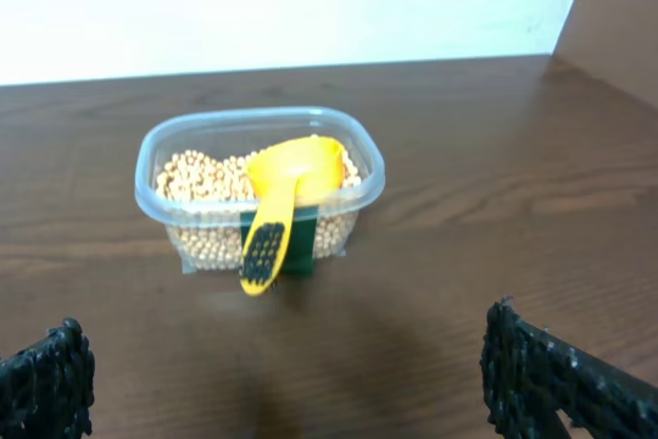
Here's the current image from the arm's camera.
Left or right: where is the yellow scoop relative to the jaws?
Hmm, right.
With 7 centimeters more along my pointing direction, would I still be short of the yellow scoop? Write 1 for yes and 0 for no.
1
